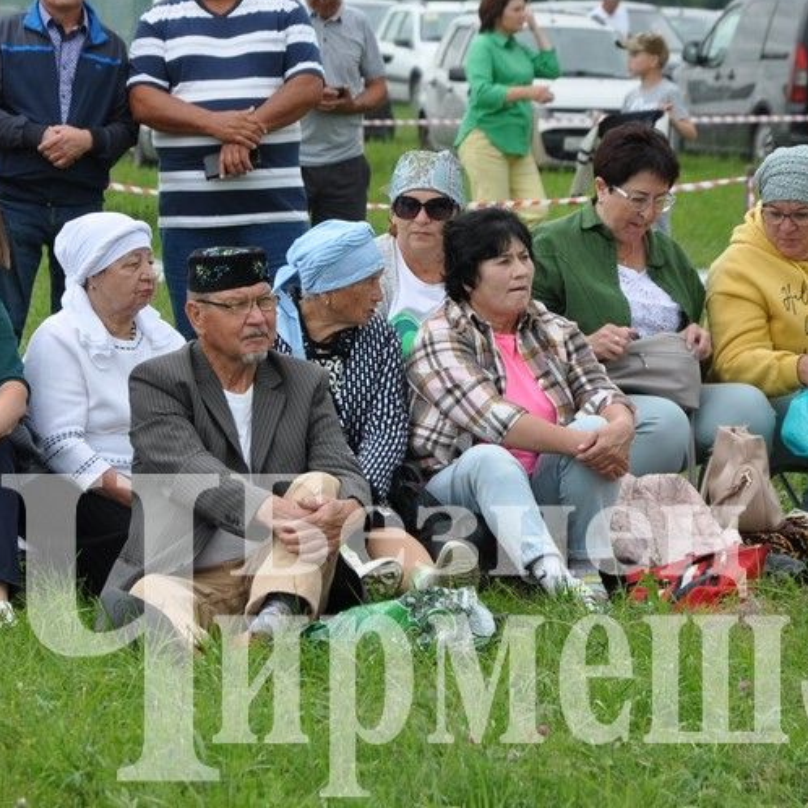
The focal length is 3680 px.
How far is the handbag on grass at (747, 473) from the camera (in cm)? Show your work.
Endpoints: (722, 427), (751, 533)
Actual size: about 35.3 cm
Apparent size = sqrt((751 - 722)^2 + (533 - 427)^2) = 110 px
Depth = focal length * actual size / apparent size = 3680 * 35.3 / 110 = 1180.9 cm
